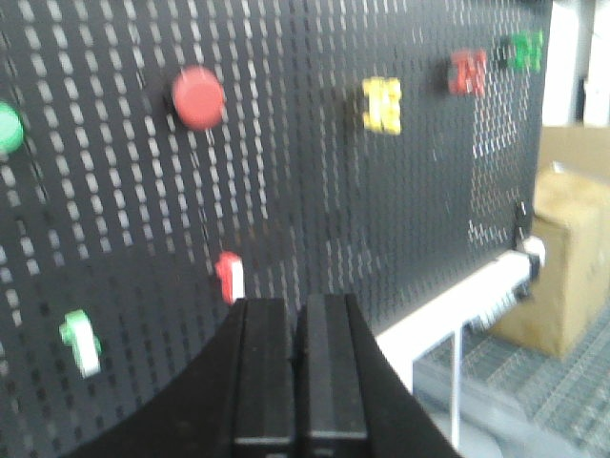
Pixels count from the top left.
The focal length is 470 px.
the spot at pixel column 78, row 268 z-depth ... 33.2 cm.
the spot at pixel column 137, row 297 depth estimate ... 36.5 cm.
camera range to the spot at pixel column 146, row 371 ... 38.5 cm.
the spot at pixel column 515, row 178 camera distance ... 74.8 cm.
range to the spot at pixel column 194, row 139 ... 36.7 cm.
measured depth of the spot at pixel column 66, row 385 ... 34.5 cm.
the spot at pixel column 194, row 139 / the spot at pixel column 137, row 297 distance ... 13.0 cm.
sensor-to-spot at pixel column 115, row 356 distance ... 36.5 cm.
